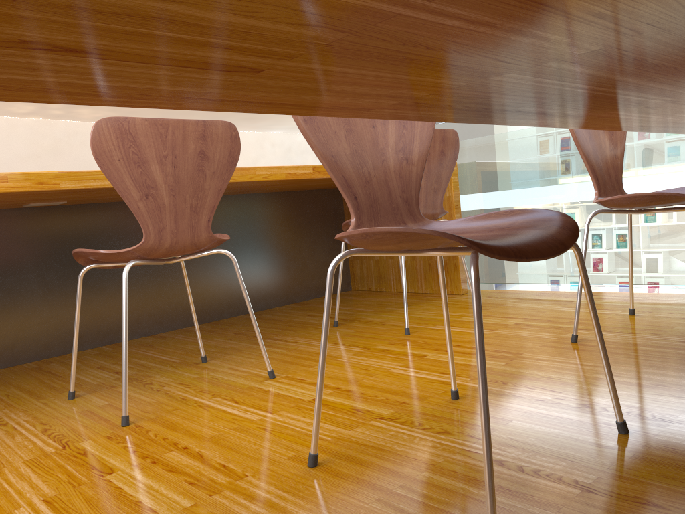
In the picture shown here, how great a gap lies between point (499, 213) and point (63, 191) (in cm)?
115

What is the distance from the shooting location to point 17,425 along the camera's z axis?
142cm

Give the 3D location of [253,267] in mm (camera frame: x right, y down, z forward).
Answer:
(-418, 49, 2800)

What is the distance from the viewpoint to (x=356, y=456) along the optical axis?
3.43 ft

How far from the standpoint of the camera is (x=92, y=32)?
369mm

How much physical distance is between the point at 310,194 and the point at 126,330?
1783 mm

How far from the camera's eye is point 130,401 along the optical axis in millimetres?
1528

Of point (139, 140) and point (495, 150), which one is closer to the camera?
point (139, 140)

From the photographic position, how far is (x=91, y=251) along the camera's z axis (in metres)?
1.41

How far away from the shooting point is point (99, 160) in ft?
4.33

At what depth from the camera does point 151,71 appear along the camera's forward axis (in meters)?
0.48

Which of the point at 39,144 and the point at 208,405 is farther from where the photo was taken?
the point at 39,144

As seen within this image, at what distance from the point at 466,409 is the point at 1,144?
10354 mm

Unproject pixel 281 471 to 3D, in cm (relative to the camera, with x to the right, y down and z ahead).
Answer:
(-10, 37, 102)

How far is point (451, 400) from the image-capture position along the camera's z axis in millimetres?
1292

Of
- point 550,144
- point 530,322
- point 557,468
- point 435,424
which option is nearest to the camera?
point 557,468

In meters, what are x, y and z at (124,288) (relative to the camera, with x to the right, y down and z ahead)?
(-0.50, 0.07, 1.37)

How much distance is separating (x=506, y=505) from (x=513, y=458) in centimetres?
16

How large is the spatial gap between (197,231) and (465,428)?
810mm

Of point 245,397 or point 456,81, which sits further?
point 245,397

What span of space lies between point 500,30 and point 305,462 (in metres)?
0.82

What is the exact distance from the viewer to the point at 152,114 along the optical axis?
34.1ft

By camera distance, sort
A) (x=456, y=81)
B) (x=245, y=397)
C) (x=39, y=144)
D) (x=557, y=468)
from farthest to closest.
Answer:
(x=39, y=144), (x=245, y=397), (x=557, y=468), (x=456, y=81)
